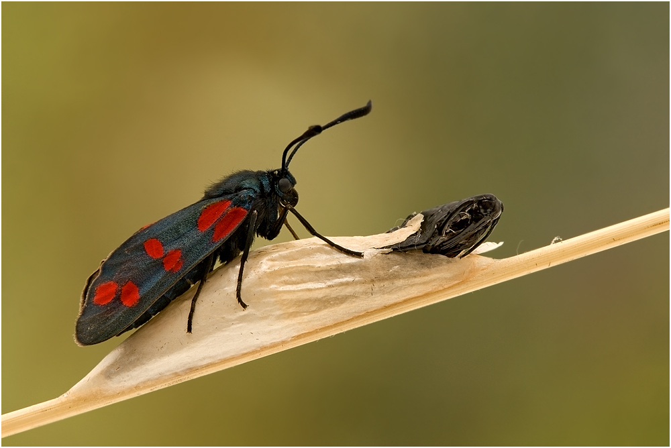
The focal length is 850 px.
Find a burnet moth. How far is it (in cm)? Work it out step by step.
Pixel: (193, 246)
Edge pixels: (74, 332), (370, 107)
Apparent size = √((370 - 74)² + (332 - 107)²) = 372 px
Physical size ≈ 2.8 cm
Depth = focal length × physical size / apparent size = 850 × 2.8 / 372 = 6.4 cm
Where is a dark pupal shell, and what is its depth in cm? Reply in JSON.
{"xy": [454, 227], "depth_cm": 6.2}
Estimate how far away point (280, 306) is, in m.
0.061
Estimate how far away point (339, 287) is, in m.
0.061
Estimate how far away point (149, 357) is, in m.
0.062
